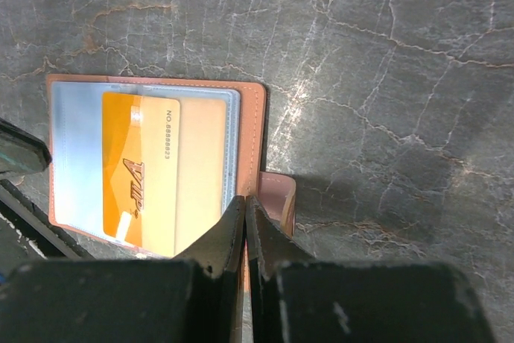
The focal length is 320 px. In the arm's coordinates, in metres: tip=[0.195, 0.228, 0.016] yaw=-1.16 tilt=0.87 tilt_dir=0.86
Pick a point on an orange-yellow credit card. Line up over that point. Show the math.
Orange-yellow credit card: pixel (141, 117)
Spot straight below the gripper: (254, 198)
Offset right in the picture ≈ -0.061 m
Offset up in the picture ≈ 0.040 m
Picture right, in the arm's axes = (cos(yaw), sin(yaw)) = (cos(-1.16), sin(-1.16)) = (0.399, -0.917)
Picture up, in the arm's axes = (-sin(yaw), cos(yaw)) = (0.917, 0.399)
Move = offset right × picture right + offset up × picture up = -0.061 × (0.399, -0.917) + 0.040 × (0.917, 0.399) = (0.012, 0.072) m
Target = tip + move = (0.195, 0.228) + (0.012, 0.072) = (0.207, 0.300) m
Distance to move = √(0.012² + 0.072²) = 0.073 m
Already lined up (within 0.02 m)? 0.073 ≥ 0.02, so no
